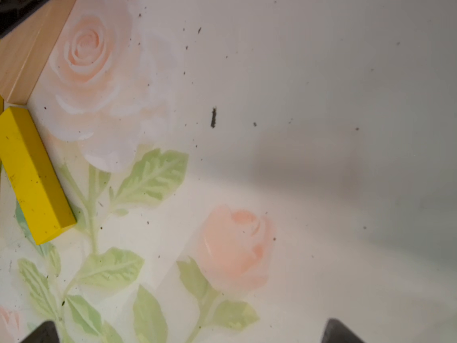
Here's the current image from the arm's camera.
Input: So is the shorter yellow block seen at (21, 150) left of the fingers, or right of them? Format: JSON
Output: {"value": "left"}
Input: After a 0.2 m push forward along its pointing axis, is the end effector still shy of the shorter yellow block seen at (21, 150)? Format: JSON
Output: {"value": false}
